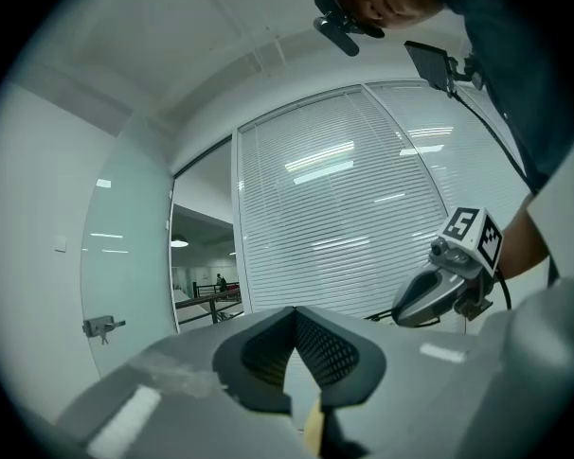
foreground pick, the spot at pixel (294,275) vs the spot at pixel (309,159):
The spot at pixel (294,275)
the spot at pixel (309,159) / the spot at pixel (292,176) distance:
5.9 inches
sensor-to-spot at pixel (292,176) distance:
32.2 inches
